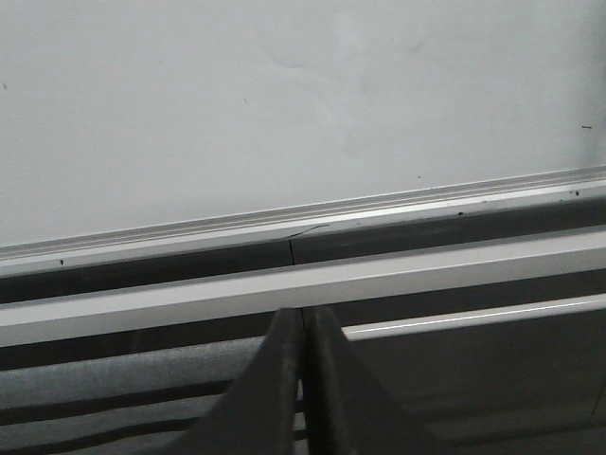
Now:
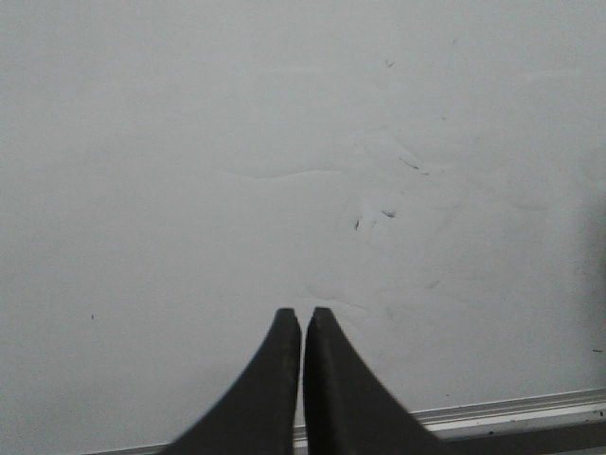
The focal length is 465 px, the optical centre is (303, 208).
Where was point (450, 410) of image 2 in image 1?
[420, 192]
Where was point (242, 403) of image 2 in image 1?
on the gripper
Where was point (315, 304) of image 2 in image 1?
[277, 73]
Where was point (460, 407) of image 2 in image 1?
[432, 188]
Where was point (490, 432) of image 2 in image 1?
[460, 213]
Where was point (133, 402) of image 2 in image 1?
[78, 186]
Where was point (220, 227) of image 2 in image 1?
out of view
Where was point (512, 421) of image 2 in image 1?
[484, 202]
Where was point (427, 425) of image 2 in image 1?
[396, 208]
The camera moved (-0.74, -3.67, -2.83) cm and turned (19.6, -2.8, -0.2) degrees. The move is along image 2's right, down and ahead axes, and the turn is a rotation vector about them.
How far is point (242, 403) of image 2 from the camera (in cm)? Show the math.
In image 1: it moves with the camera, so can't triangulate
Depth by eye ≈ 7.3 cm
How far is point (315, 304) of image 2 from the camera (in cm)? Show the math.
In image 1: (277, 73)
Lens distortion: small
Without the rotation = (277, 73) rotated by (-19.6, 2.8, 0.2) degrees = (301, 236)
Parallax in y = 236 - 304 = -68 px
Pixels from centre = 236 - 208 = 28 px
Depth = (focal length × move down - pixels from centre × move ahead) / parallax = (465 × (-3.67) - 28 × (-2.83)) / (-68) = (-1706.55 - (-79.24)) / (-68) = -1627.31 / (-68) = 23.9 cm
